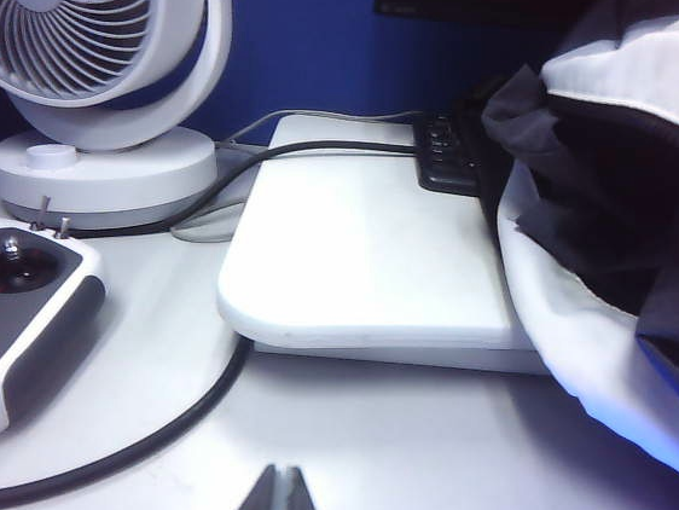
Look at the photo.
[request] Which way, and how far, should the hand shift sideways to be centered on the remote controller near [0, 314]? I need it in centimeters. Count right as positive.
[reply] -17.1
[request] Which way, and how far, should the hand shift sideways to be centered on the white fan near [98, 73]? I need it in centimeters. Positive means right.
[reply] -18.6
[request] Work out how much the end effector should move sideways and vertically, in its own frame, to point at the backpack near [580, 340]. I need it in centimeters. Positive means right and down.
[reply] (12.4, 8.4)
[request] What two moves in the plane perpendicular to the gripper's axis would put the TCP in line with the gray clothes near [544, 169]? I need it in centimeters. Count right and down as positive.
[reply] (12.4, 2.9)
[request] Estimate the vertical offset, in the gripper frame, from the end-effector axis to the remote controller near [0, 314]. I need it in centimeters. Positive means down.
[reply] 9.0
